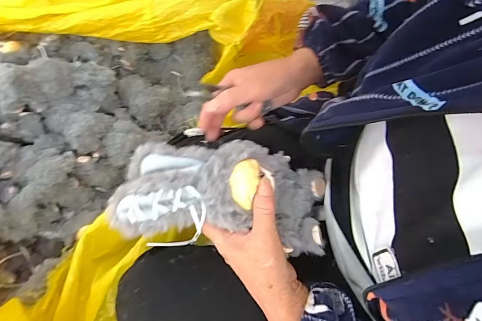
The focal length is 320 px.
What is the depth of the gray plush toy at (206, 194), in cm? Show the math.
Endpoints: (108, 201), (318, 224)
Real size ≈ 22.0 cm
Apparent size = √((318 - 108)² + (224 - 201)²) = 211 px
Distance from the camera = focal length × real size / apparent size = 320 × 22.0 / 211 = 33.4 cm
